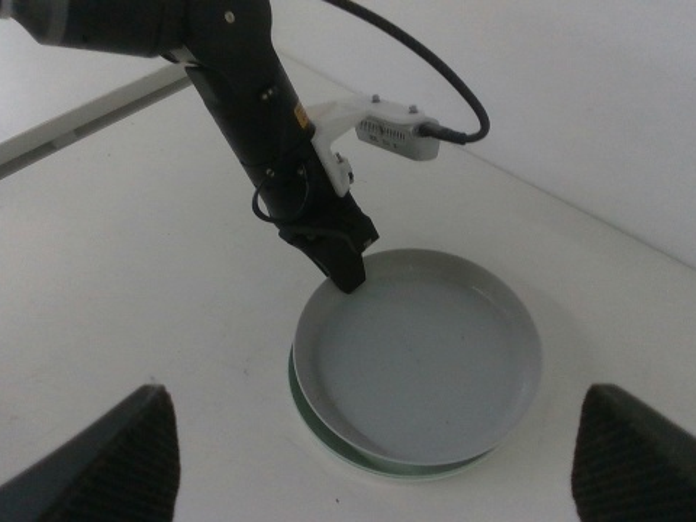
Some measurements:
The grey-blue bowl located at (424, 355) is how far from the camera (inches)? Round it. The z-distance from the camera to the grey-blue bowl located at (424, 355) is 21 inches.
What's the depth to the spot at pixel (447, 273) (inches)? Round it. Looking through the camera, the spot at pixel (447, 273) is about 23 inches away.
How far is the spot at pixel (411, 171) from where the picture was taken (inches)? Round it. Along the camera's viewing axis, the spot at pixel (411, 171) is 28 inches out.
